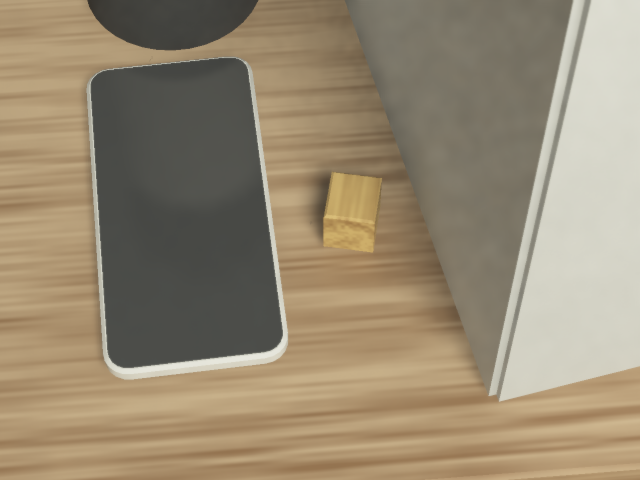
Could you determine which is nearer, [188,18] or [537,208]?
[537,208]

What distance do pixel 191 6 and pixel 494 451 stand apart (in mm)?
249

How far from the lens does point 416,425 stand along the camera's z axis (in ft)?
2.02

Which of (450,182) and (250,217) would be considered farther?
(250,217)

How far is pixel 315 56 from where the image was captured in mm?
718

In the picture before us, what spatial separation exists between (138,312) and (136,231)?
0.133 ft

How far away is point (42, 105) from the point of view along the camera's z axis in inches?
27.68

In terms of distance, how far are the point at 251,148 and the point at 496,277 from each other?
16.1cm

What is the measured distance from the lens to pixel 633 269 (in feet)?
1.81

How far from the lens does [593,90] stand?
1.458 ft

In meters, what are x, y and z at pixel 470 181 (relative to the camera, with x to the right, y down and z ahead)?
(0.057, -0.022, 0.571)

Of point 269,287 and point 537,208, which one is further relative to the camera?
point 269,287

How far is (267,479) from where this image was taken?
60.5cm

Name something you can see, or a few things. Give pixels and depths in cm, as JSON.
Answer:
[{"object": "block", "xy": [352, 211], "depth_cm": 64.1}]

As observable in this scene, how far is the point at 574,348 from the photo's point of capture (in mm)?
598

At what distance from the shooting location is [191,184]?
0.67 metres

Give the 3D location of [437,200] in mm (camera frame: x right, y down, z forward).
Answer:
(50, -17, 634)

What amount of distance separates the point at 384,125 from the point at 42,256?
0.17 m
